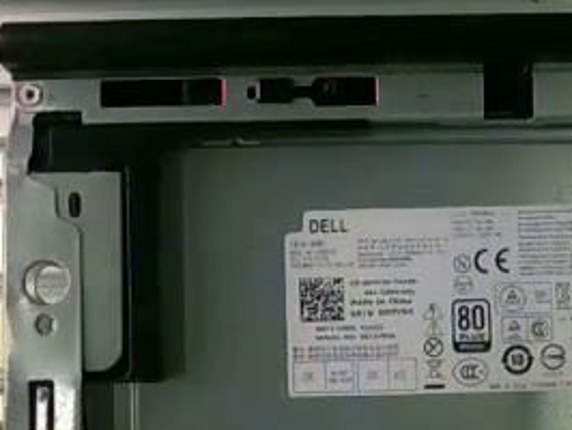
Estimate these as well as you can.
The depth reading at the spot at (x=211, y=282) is 19.4 centimetres.
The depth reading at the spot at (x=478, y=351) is 19.5 centimetres.
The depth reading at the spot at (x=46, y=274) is 18.1 centimetres.
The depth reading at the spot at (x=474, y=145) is 20.0 centimetres.
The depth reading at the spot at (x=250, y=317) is 19.4 centimetres.
